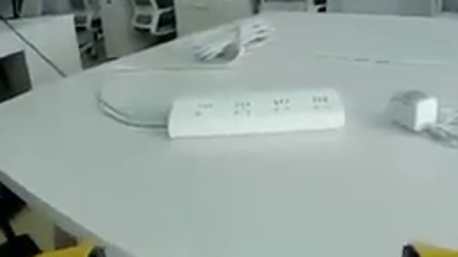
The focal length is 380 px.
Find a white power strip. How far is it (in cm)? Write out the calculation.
Location: (232, 115)
Endpoints: (169, 118), (343, 108)
Span in pixels = sqrt((343 - 169)^2 + (118 - 108)^2) = 174 px
Actual span ≈ 20.3 cm
Distance = focal length * actual span / span in pixels = 380 * 20.3 / 174 = 44.3 cm
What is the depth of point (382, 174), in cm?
32.7
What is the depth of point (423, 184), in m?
0.301
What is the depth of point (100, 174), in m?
0.363
